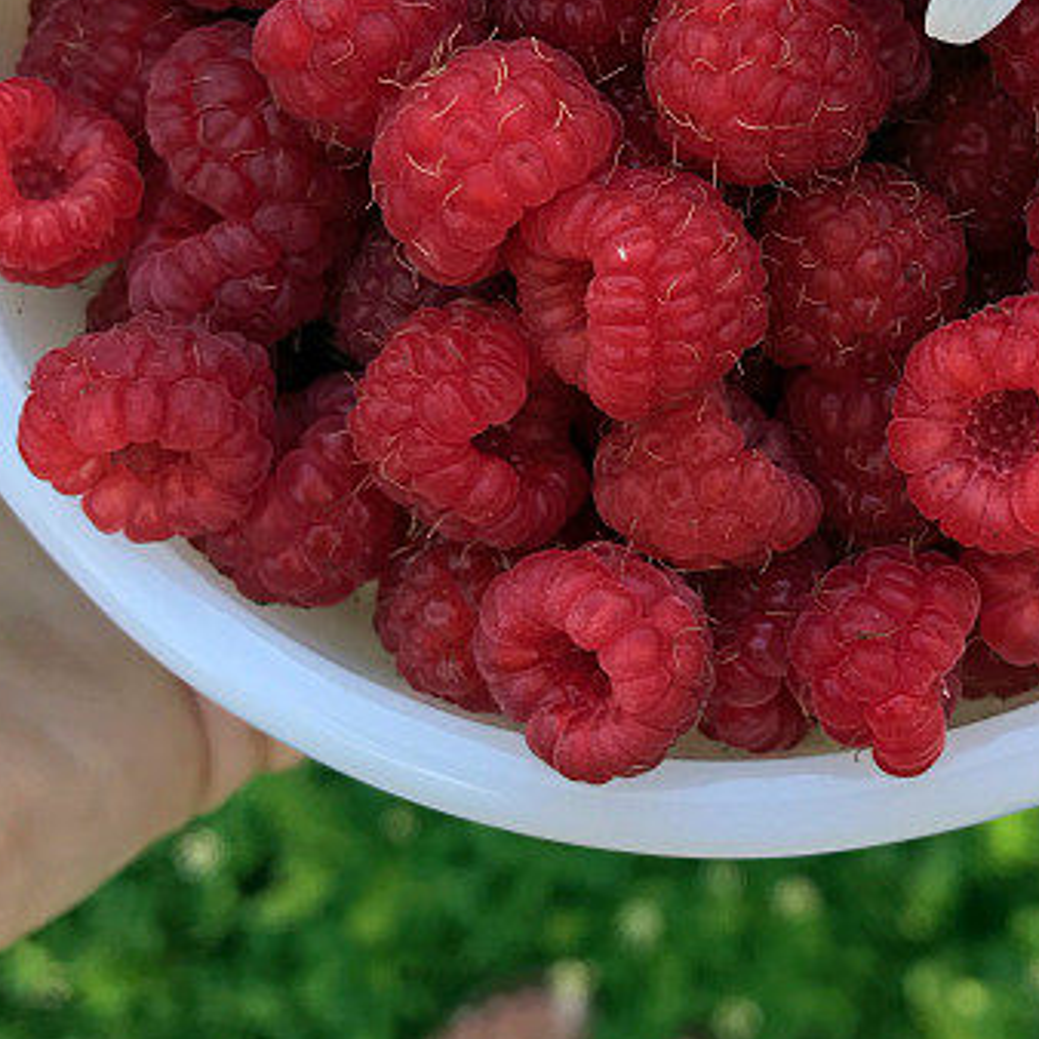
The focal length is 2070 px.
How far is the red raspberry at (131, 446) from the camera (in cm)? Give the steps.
Edges: (18, 431), (276, 431)
Physical size ≈ 2.2 cm
Size in the image = 276 − 18 = 258 px
Depth = focal length × physical size ÷ size in the image = 2070 × 2.2 ÷ 258 = 17.7 cm
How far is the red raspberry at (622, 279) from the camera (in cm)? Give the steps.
Edges: (537, 350), (746, 227)
Physical size ≈ 1.9 cm
Size in the image = √((746 − 537)² + (350 − 227)²) = 243 px
Depth = focal length × physical size ÷ size in the image = 2070 × 1.9 ÷ 243 = 16.2 cm
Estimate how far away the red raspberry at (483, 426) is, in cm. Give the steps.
Edges: (467, 302), (467, 545)
Physical size ≈ 2.0 cm
Size in the image = 545 − 302 = 243 px
Depth = focal length × physical size ÷ size in the image = 2070 × 2.0 ÷ 243 = 17.0 cm
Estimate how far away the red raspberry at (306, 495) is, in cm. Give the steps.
Edges: (349, 380), (226, 577)
Physical size ≈ 2.1 cm
Size in the image = √((349 − 226)² + (577 − 380)²) = 232 px
Depth = focal length × physical size ÷ size in the image = 2070 × 2.1 ÷ 232 = 18.7 cm
